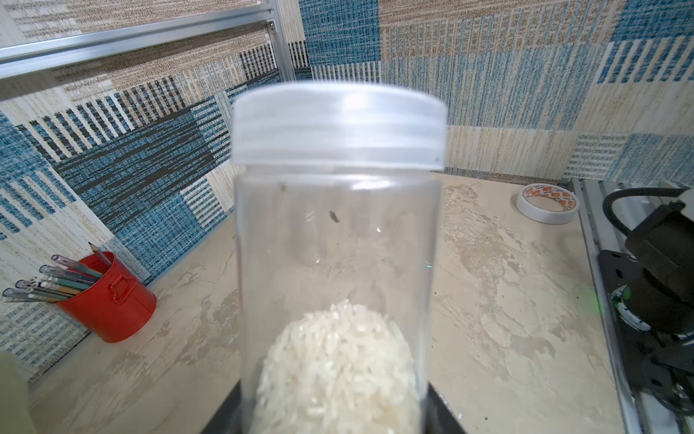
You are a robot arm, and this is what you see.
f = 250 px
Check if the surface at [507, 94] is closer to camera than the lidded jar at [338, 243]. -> No
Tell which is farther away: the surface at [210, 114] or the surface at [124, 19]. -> The surface at [210, 114]
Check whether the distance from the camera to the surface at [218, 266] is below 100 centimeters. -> Yes
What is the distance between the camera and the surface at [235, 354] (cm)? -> Around 35.8 centimeters
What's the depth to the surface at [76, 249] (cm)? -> Around 40.7 centimeters
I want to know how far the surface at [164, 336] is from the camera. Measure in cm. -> Around 39.0 centimeters
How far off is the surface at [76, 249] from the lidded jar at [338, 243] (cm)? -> Around 58.4 centimeters
